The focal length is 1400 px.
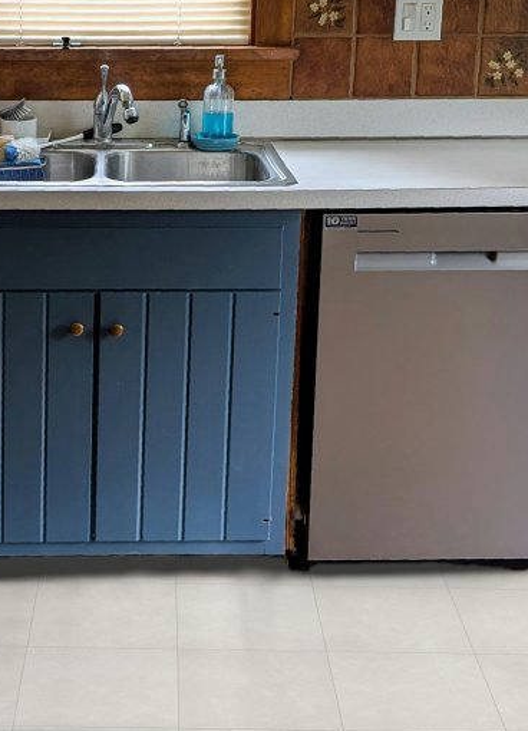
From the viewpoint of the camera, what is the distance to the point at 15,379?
3.01 meters

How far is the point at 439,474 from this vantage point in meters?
3.17

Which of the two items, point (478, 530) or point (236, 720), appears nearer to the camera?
point (236, 720)

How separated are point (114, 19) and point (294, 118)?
0.52m

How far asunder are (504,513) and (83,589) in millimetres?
967

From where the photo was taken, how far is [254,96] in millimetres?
3534

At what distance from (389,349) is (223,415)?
39 centimetres

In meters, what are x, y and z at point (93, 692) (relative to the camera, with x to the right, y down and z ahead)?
(-0.33, 0.63, 2.72)

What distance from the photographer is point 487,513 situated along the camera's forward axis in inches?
127

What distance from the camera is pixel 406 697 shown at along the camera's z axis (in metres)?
2.75

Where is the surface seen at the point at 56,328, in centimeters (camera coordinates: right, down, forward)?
(-45, -8, 298)

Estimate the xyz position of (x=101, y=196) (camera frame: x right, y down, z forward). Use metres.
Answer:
(-0.34, -0.35, 2.88)

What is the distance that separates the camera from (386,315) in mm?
3028

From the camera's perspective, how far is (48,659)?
2833 mm

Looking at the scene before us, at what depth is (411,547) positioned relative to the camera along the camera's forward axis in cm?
322

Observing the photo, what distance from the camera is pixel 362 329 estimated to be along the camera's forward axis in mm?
3034

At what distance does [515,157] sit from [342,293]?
0.66 meters

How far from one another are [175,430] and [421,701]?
2.59ft

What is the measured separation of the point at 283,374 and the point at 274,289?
0.19 metres
